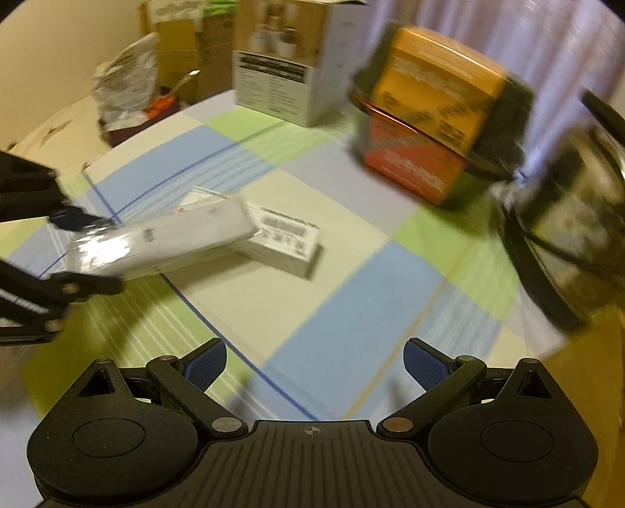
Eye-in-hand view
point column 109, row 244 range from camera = 17 cm
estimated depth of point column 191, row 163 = 30 cm
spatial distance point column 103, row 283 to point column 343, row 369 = 17 cm
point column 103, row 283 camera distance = 15 cm
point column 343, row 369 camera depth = 20 cm
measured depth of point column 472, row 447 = 4 cm
